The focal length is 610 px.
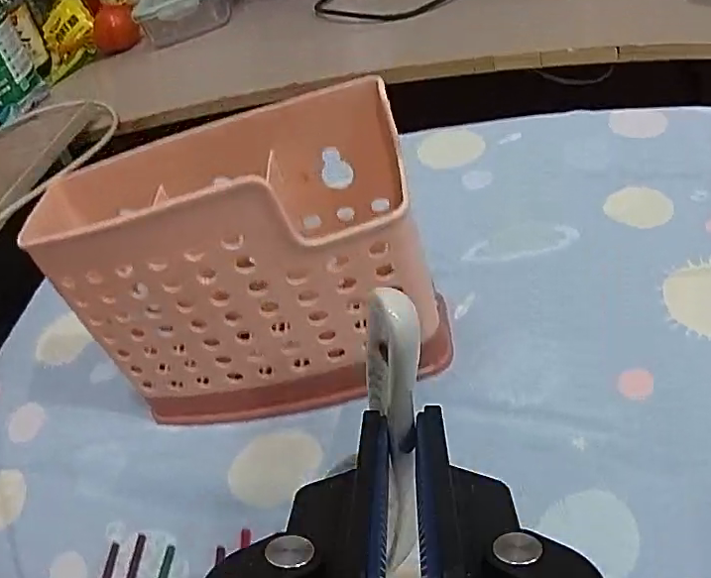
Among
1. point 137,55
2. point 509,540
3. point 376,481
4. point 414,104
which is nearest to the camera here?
point 509,540

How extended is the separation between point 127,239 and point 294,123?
0.10 meters

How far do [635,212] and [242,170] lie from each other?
24.9 centimetres

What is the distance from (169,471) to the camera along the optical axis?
0.33 m

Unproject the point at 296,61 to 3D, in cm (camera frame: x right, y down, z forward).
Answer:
(-6.4, -23.8, 61.5)

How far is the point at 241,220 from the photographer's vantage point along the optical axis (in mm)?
254

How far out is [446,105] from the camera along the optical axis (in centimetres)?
58.7

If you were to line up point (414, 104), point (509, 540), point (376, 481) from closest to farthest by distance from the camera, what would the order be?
1. point (509, 540)
2. point (376, 481)
3. point (414, 104)

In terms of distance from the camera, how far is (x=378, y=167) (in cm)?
30.5

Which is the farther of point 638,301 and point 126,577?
point 638,301

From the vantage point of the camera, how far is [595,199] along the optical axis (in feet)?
1.29

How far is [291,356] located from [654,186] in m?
0.27

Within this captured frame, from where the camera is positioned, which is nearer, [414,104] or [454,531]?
[454,531]

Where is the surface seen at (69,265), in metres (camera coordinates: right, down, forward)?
(-0.137, -0.011, 0.273)

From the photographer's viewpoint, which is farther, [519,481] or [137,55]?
[137,55]

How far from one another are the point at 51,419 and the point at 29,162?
0.31 m

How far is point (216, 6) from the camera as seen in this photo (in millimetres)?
764

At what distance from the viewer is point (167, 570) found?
0.28 m

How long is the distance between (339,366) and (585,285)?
0.15 metres

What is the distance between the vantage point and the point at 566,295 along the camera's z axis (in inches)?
13.35

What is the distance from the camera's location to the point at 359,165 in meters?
0.31

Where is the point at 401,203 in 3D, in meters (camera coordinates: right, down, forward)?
(0.022, -0.041, 0.292)

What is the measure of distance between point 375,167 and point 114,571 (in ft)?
0.85
